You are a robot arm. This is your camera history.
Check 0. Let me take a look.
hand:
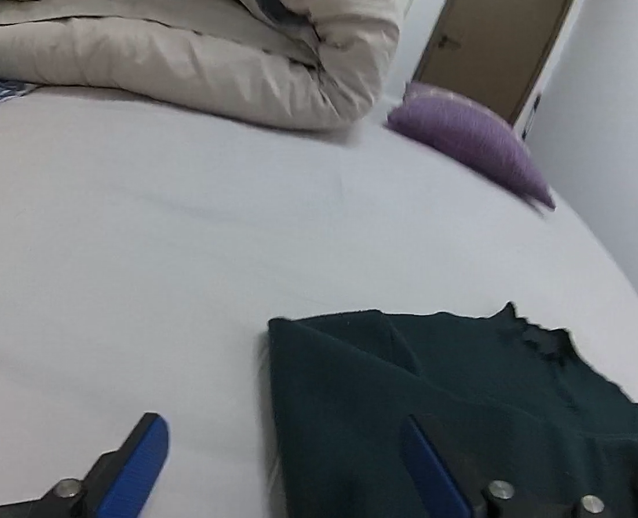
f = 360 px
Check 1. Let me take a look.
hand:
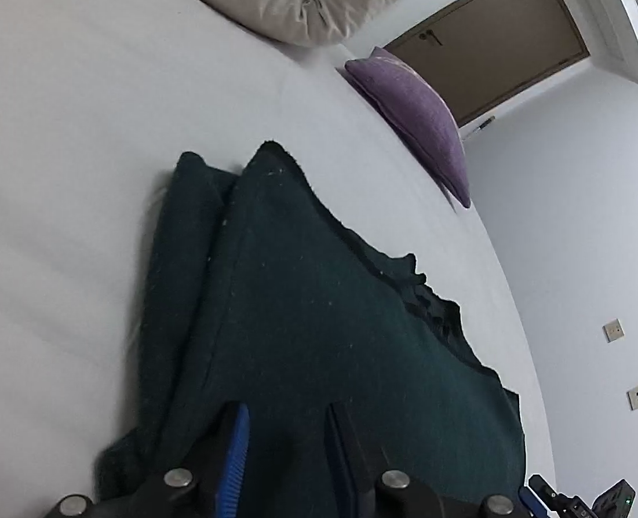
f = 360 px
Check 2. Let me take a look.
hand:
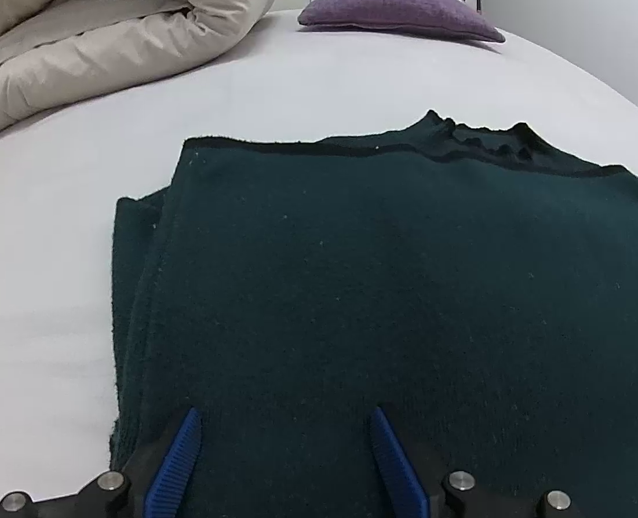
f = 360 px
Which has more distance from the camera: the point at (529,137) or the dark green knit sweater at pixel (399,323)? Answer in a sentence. Given the dark green knit sweater at pixel (399,323) and the point at (529,137), the farther one from the lens is the point at (529,137).
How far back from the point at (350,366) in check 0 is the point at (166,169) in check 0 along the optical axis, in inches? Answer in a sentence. The point at (166,169) in check 0 is more remote from the camera than the point at (350,366) in check 0 by 5.7 inches.
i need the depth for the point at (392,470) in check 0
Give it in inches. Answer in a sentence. The point at (392,470) in check 0 appears at a camera distance of 5.2 inches.
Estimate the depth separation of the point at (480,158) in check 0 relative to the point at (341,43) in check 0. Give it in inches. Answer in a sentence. The point at (480,158) in check 0 is farther from the camera than the point at (341,43) in check 0 by 11.2 inches.
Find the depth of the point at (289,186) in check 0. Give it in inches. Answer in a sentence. From the lens, the point at (289,186) in check 0 is about 14.2 inches away.
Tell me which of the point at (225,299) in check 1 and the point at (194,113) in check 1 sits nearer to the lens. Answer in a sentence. Comparing the point at (225,299) in check 1 and the point at (194,113) in check 1, the smaller distance from the camera belongs to the point at (225,299) in check 1.
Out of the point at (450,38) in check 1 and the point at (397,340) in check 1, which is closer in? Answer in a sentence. Of the point at (397,340) in check 1 and the point at (450,38) in check 1, the one nearer the lens is the point at (397,340) in check 1.
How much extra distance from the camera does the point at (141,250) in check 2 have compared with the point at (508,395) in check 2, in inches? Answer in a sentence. The camera's distance to the point at (141,250) in check 2 is greater than its distance to the point at (508,395) in check 2 by 1.9 inches.
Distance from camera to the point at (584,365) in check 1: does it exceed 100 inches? No
